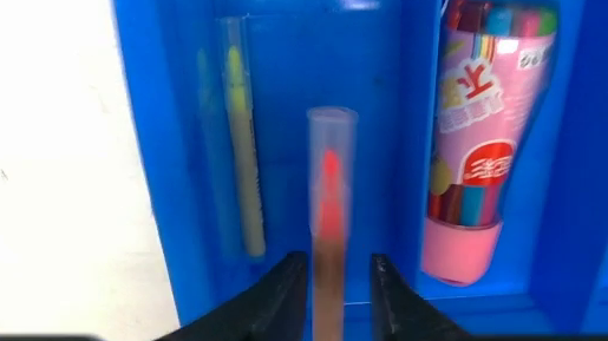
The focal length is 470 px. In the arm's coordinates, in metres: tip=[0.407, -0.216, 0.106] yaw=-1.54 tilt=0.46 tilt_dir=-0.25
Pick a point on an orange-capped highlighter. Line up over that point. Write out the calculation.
Orange-capped highlighter: pixel (327, 321)
Where the gripper would land: (336, 259)
Error right in the picture: about -0.004 m
Error up in the picture: about -0.024 m
Picture right, in the arm's axes = (cos(yaw), sin(yaw)) = (cos(-1.54), sin(-1.54)) = (0.031, -1.000)
Picture up, in the arm's axes = (-sin(yaw), cos(yaw)) = (1.000, 0.031)
Move = error right * picture right + error up * picture up = -0.004 * (0.031, -1.000) + (-0.024) * (1.000, 0.031) = (-0.024, 0.003) m
New position = tip + move = (0.407, -0.216) + (-0.024, 0.003) = (0.383, -0.213) m
Length of the move = sqrt((-0.024)^2 + 0.003^2) = 0.024 m
Lined up already (within 0.02 m)? 0.024 >= 0.02, so no
